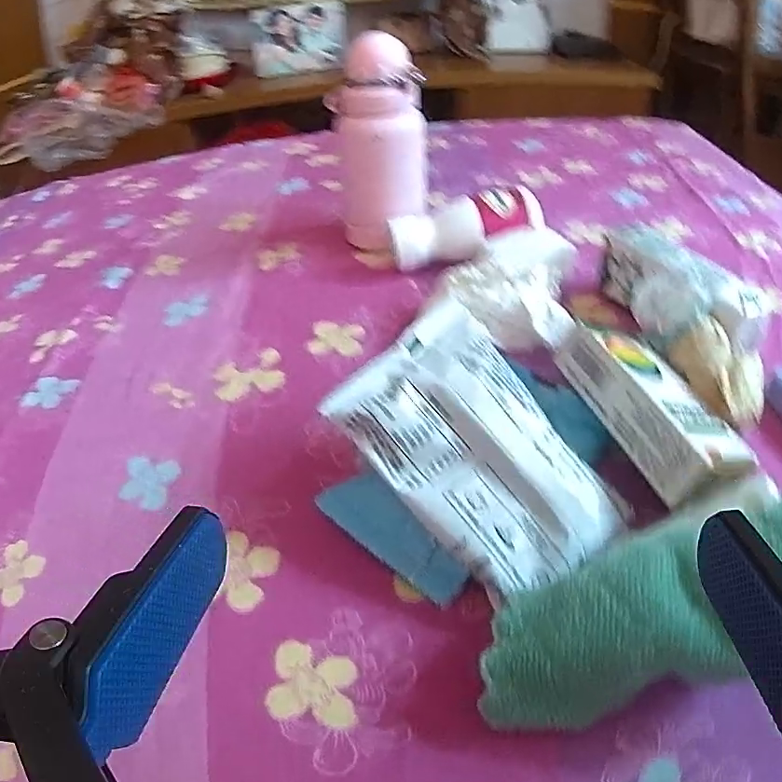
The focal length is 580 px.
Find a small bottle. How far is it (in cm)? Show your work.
Position in the image: (451, 233)
Edges: (392, 251), (538, 203)
Size in the image = √((538 − 392)² + (251 − 203)²) = 154 px
True size ≈ 11.2 cm
Distance = focal length × true size / size in the image = 580 × 11.2 / 154 = 42.2 cm
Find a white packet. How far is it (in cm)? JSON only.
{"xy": [441, 418], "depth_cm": 22.4}
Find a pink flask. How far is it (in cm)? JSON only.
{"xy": [378, 119], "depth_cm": 38.5}
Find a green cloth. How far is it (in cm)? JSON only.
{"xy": [575, 646], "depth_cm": 15.9}
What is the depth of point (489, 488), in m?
0.22
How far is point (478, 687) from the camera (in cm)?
18.7
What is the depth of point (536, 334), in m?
0.33
